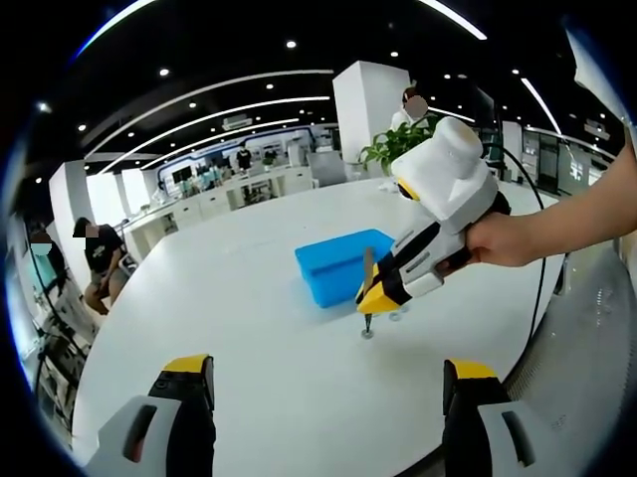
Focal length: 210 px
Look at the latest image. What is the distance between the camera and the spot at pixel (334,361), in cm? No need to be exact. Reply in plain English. The spot at pixel (334,361) lies at roughly 23 centimetres from the camera.
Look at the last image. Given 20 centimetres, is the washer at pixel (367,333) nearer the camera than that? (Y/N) N
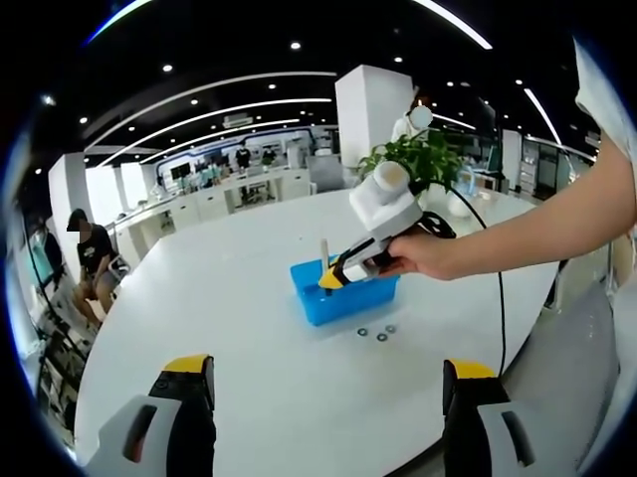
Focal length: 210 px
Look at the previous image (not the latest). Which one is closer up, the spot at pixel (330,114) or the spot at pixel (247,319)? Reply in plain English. The nearer to the camera, of the spot at pixel (330,114) and the spot at pixel (247,319), is the spot at pixel (247,319).
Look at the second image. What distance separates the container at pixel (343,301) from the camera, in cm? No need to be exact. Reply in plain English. The estimated depth of the container at pixel (343,301) from the camera is 32 centimetres.
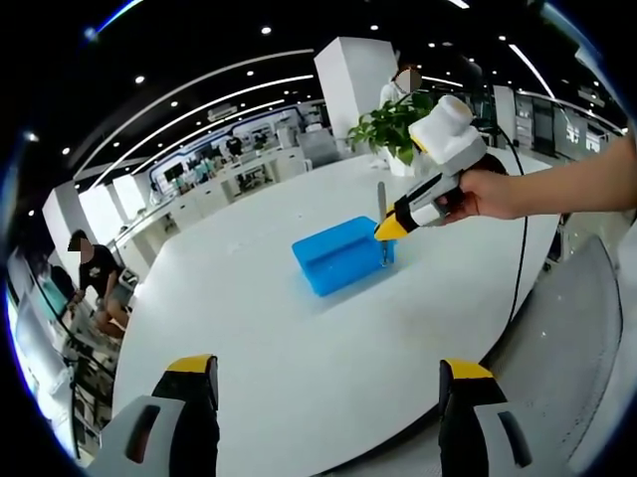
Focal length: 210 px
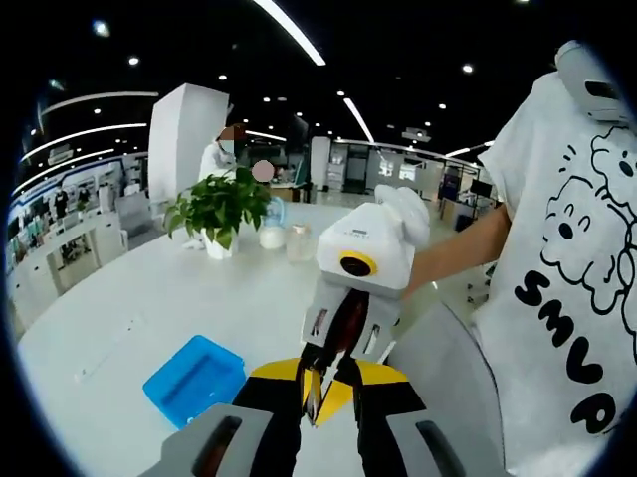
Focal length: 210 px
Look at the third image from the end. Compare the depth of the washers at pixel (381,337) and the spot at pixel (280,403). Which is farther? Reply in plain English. Between the washers at pixel (381,337) and the spot at pixel (280,403), the more distant from the lens is the washers at pixel (381,337).
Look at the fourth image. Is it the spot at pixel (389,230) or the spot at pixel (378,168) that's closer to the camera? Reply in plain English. Of the spot at pixel (389,230) and the spot at pixel (378,168), the shallower in depth is the spot at pixel (389,230).
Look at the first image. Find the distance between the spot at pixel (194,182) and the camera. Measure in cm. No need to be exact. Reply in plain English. The picture puts the spot at pixel (194,182) at a depth of 388 centimetres.
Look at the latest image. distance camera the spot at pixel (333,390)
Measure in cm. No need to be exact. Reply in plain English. The z-distance from the camera to the spot at pixel (333,390) is 14 centimetres.
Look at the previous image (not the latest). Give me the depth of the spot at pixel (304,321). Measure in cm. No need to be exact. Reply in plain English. The camera's distance to the spot at pixel (304,321) comes out to 33 centimetres.
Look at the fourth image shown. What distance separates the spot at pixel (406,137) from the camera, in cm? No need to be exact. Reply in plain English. The depth of the spot at pixel (406,137) is 467 centimetres.
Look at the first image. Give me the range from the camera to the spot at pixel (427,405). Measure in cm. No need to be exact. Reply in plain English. The scene depth at the spot at pixel (427,405) is 16 centimetres.
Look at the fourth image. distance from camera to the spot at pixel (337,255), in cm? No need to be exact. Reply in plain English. The camera's distance to the spot at pixel (337,255) comes out to 15 centimetres.
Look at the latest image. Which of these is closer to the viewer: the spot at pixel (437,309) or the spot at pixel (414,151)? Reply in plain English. The nearer to the camera, of the spot at pixel (437,309) and the spot at pixel (414,151), is the spot at pixel (437,309).
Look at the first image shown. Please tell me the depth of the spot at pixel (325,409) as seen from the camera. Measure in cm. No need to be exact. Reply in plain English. The distance between the lens and the spot at pixel (325,409) is 18 centimetres.
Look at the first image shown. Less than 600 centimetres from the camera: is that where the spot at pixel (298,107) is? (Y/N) Y
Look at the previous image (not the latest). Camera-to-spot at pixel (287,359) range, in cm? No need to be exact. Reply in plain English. The picture puts the spot at pixel (287,359) at a depth of 28 centimetres.
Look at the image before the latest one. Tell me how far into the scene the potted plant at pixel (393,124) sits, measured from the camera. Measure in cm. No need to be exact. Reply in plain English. The potted plant at pixel (393,124) lies at roughly 59 centimetres from the camera.
